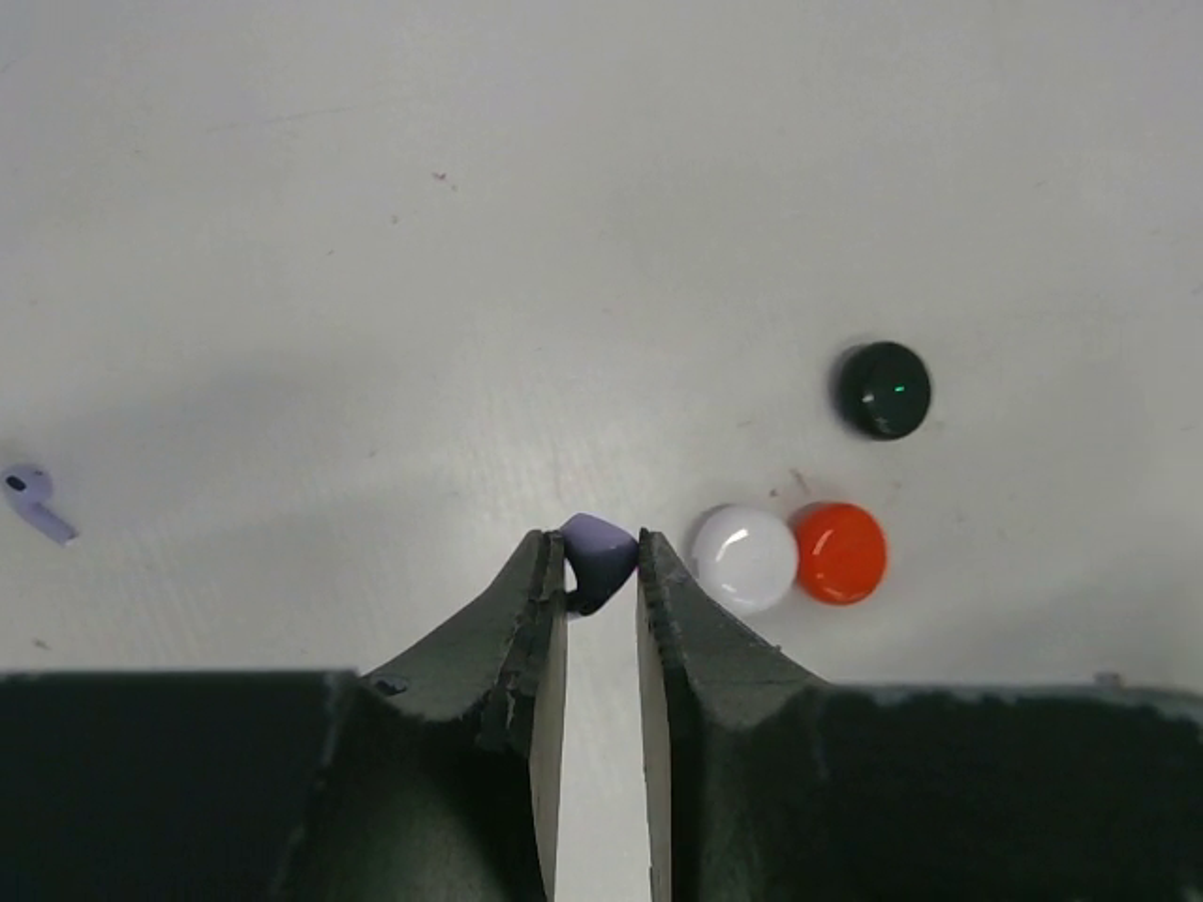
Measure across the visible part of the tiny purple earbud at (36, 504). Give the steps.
Actual size ~ 2.9 cm
Edge pixels: (17, 466), (54, 540)
Size in the image = sqrt((54 - 17)**2 + (540 - 466)**2) = 83 px
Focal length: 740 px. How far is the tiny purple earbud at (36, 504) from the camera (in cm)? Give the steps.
Distance from the camera = focal length * actual size / size in the image = 740 * 2.9 / 83 = 25.9 cm
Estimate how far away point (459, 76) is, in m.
0.317
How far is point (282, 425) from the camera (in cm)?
29.2
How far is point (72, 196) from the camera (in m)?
0.273
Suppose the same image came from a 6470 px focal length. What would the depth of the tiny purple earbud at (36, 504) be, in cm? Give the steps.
Distance from the camera = focal length * actual size / size in the image = 6470 * 2.9 / 83 = 226.1 cm
